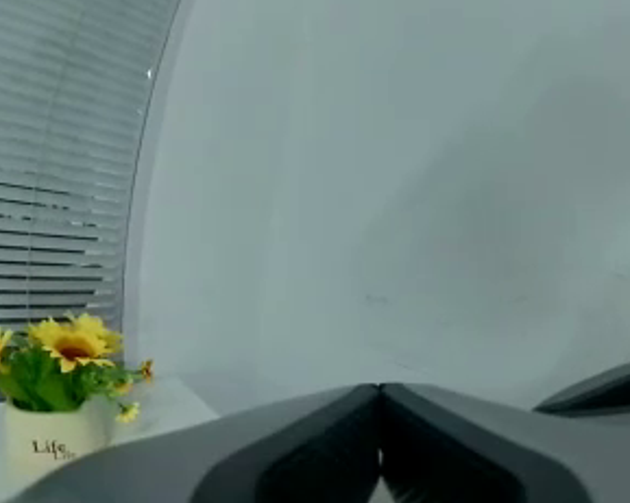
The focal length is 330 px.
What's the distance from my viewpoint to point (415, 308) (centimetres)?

Roughly 51.6 centimetres from the viewpoint.

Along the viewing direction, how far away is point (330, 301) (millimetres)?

I'd estimate 632 millimetres.

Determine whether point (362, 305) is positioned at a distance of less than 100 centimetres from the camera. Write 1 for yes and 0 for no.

1

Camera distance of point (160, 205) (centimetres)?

I'd say 55.4 centimetres.

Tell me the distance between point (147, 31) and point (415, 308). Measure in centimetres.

About 65.4 centimetres.

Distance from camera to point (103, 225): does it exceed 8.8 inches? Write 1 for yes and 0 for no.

1

